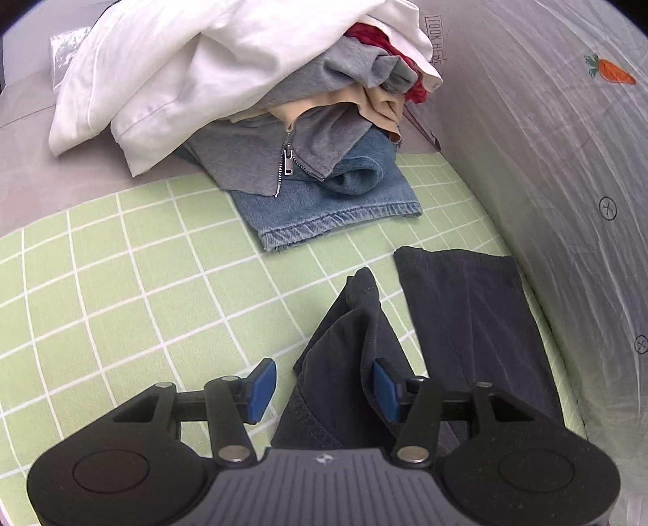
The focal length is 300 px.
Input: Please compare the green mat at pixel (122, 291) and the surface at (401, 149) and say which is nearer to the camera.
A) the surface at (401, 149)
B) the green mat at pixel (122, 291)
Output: B
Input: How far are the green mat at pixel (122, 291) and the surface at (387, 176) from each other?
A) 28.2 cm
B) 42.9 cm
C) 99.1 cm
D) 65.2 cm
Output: A
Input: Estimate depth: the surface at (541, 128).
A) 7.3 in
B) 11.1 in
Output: B
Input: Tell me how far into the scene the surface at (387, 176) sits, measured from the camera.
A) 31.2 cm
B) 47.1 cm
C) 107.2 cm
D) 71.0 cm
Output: A
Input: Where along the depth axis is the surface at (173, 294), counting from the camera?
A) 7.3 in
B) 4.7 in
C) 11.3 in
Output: A
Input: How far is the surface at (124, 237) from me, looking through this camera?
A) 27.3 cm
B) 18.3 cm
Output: B
